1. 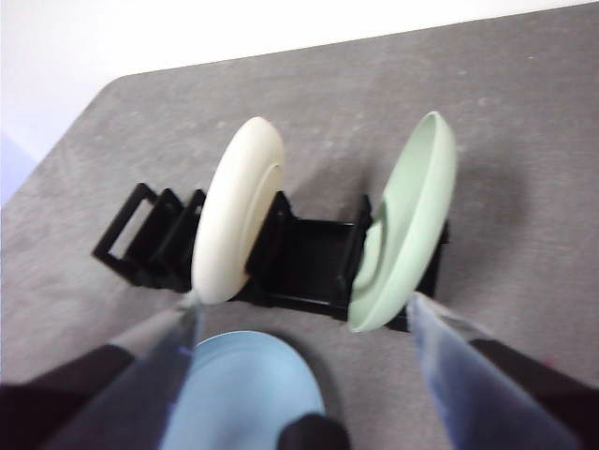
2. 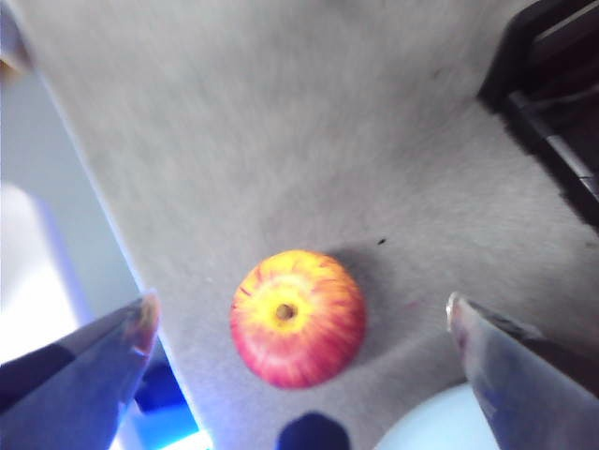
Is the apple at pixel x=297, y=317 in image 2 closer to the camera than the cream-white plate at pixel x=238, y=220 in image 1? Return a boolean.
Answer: true
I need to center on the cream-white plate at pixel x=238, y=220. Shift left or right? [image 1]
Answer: left
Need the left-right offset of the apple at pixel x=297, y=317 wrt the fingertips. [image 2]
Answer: left by 0.4 cm
